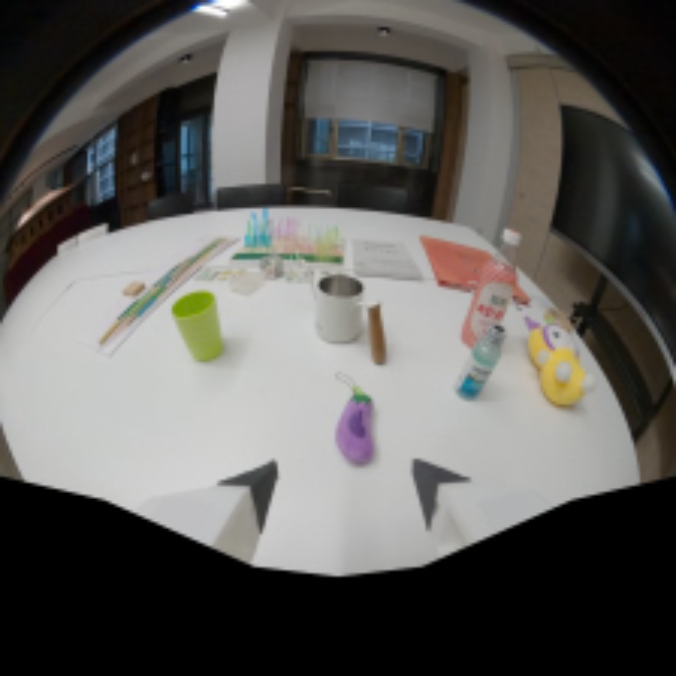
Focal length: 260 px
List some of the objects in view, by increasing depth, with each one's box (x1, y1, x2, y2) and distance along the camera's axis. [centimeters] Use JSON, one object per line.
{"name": "purple eggplant toy", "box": [335, 374, 374, 465], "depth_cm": 26.5}
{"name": "small blue liquid bottle", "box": [456, 326, 507, 401], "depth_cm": 30.0}
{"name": "pink plastic bottle", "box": [462, 229, 522, 347], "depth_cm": 34.9}
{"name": "brown wooden stick", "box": [368, 305, 386, 365], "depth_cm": 36.5}
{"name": "green plastic cup", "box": [172, 290, 223, 362], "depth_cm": 37.9}
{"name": "small wooden block", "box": [124, 281, 145, 296], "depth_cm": 51.2}
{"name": "gray paper booklet", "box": [353, 238, 422, 281], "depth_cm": 68.0}
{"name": "red cloth", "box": [419, 235, 531, 305], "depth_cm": 70.3}
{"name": "black chair", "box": [217, 184, 287, 208], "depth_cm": 137.8}
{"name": "black chair", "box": [338, 184, 410, 214], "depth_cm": 156.3}
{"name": "black chair", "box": [148, 193, 193, 220], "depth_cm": 157.6}

